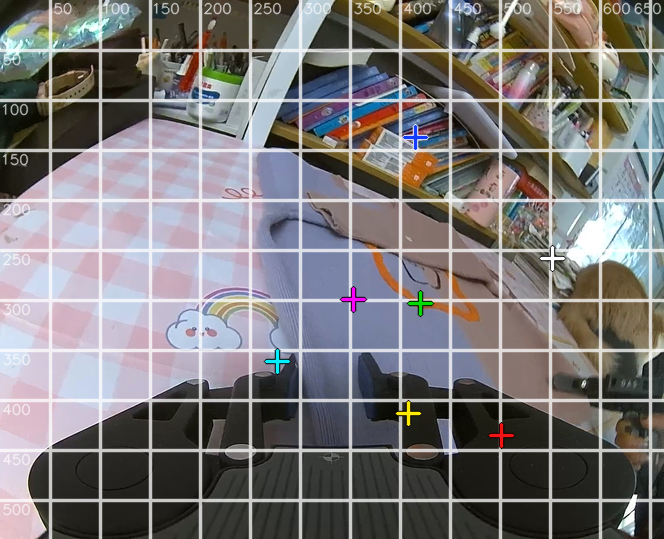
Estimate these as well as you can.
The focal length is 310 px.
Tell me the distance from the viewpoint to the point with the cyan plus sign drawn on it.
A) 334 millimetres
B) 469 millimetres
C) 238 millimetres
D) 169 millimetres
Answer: D
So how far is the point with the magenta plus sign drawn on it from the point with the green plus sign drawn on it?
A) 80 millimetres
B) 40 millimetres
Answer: A
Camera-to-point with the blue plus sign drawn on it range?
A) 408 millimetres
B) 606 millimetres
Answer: B
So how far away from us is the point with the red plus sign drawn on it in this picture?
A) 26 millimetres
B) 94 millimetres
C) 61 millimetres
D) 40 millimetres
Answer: C
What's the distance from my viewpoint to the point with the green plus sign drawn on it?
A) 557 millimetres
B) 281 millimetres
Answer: B
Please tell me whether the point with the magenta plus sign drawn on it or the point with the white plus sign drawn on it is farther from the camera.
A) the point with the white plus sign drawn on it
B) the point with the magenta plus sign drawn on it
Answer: A
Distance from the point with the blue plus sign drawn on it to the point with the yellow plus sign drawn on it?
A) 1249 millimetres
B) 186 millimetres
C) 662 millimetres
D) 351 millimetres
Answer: C
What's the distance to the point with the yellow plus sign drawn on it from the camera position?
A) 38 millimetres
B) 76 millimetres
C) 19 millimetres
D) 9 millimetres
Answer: B
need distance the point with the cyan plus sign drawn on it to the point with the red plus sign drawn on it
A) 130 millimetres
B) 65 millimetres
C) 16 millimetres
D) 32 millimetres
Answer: A
